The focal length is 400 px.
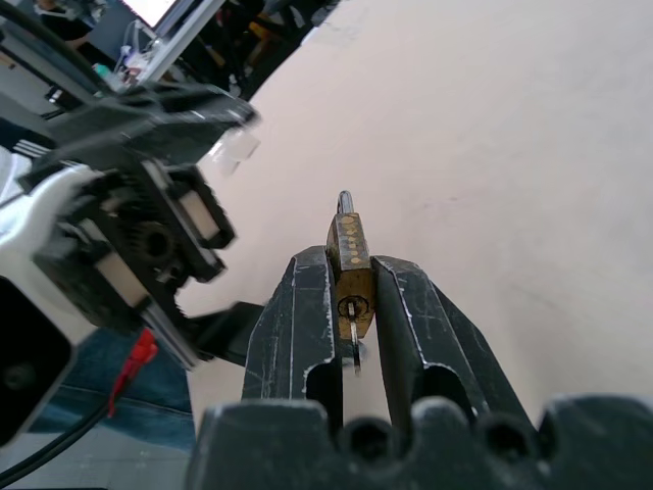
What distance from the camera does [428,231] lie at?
22.8 centimetres

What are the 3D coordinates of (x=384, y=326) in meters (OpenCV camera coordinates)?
(0.012, 0.016, 0.079)

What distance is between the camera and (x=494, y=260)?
7.62 inches

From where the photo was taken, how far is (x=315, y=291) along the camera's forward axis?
75 mm

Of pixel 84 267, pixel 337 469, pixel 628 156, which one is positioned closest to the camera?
pixel 337 469

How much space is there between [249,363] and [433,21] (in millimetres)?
369

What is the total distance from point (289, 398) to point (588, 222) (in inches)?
6.59

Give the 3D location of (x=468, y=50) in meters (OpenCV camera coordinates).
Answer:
(0.108, -0.141, 0.292)

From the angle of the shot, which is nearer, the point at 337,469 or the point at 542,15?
the point at 337,469

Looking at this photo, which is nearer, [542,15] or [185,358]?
[185,358]

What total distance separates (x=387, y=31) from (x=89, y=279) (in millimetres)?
375

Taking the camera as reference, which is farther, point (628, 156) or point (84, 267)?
point (628, 156)

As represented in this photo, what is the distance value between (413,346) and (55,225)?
125 mm

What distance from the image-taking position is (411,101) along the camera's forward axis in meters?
0.30

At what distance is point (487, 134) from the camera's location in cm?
23.8

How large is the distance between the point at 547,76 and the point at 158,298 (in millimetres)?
239

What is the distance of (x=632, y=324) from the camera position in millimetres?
146

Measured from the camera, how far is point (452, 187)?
23.4 centimetres

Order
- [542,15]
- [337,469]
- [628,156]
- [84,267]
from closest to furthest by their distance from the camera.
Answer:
1. [337,469]
2. [84,267]
3. [628,156]
4. [542,15]

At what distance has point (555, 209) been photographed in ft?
0.61

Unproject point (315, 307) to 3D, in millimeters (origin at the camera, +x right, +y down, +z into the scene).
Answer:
(-1, 11, 71)

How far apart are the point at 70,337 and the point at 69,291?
0.063 ft

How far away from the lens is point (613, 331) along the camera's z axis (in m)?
0.15
